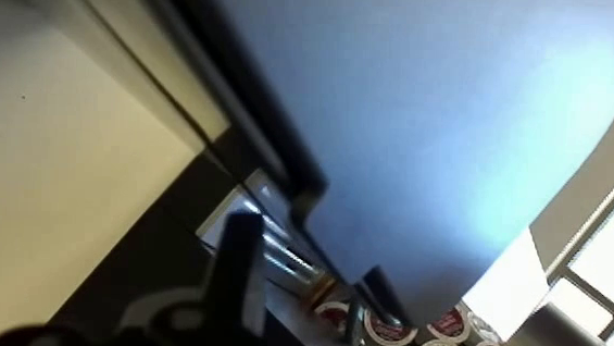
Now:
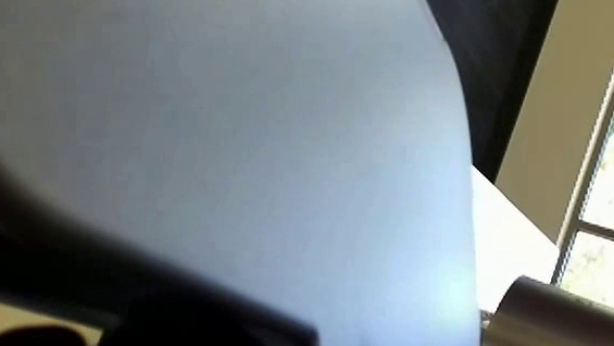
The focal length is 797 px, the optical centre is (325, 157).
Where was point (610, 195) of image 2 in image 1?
[603, 255]
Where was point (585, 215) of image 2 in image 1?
[573, 265]
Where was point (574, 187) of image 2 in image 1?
[574, 236]
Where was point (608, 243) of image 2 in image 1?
[585, 298]
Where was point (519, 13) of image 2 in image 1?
hidden
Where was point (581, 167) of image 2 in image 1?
[588, 220]
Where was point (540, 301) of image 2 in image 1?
[560, 332]
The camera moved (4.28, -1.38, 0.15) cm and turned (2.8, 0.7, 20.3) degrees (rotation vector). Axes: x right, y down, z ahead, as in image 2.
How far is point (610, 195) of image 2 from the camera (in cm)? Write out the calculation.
In image 1: (603, 255)
Lens distortion: small
With the camera's turn undone = (603, 255) rotated by (-2.8, -0.7, -20.3) degrees = (617, 192)
Disparity in x = 617 - 610 = 7 px, too small to triangulate
Estimated depth ≈ 400.8 cm
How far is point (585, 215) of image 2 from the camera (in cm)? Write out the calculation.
In image 1: (573, 265)
Lens distortion: small
With the camera's turn undone = (573, 265) rotated by (-2.8, -0.7, -20.3) degrees = (593, 212)
Disparity in x = 593 - 585 = 8 px, too small to triangulate
Estimated depth ≈ 404.1 cm
